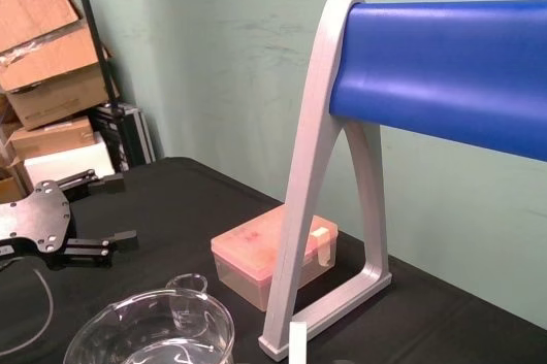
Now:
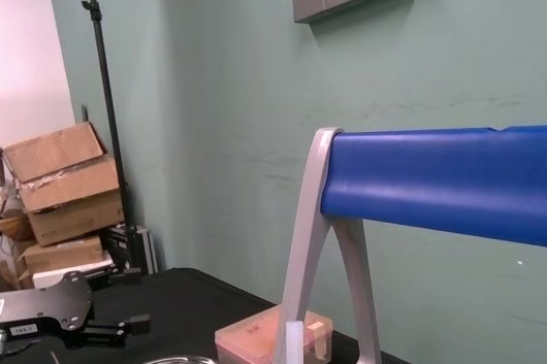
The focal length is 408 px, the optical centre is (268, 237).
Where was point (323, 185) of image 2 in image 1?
[334, 77]
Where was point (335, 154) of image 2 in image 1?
[351, 35]
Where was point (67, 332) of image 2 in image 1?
[46, 254]
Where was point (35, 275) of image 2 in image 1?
[26, 162]
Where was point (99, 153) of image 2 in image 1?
[73, 18]
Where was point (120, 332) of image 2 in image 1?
[104, 252]
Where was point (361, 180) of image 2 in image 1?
[384, 74]
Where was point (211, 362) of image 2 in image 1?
[203, 295]
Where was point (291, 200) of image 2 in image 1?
[293, 76]
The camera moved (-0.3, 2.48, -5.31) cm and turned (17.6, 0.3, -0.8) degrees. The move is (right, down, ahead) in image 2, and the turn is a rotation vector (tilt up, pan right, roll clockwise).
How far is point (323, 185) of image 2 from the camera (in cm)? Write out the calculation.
Same point in image 1: (334, 77)
Lens distortion: small
Without the rotation = (334, 77) rotated by (-17.6, -0.3, 0.8) degrees = (329, 211)
Disparity in y = 211 - 185 = 26 px
Pixels from centre = 211 - 237 = -26 px
Depth = (focal length · move down - pixels from centre · move ahead) / disparity = (408 · 2.48 - (-26) · (-5.31)) / 26 = (1011.84 - 138.06) / 26 = 873.78 / 26 = 33.6 cm
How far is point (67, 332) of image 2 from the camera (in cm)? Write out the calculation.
Same point in image 1: (46, 254)
Lens distortion: small
Without the rotation = (46, 254) rotated by (-17.6, -0.3, 0.8) degrees = (28, 382)
Disparity in y = 382 - 332 = 50 px
Pixels from centre = 382 - 237 = 145 px
Depth = (focal length · move down - pixels from centre · move ahead) / disparity = (408 · 2.48 - 145 · (-5.31)) / 50 = (1011.84 - (-769.95)) / 50 = 1781.79 / 50 = 35.6 cm
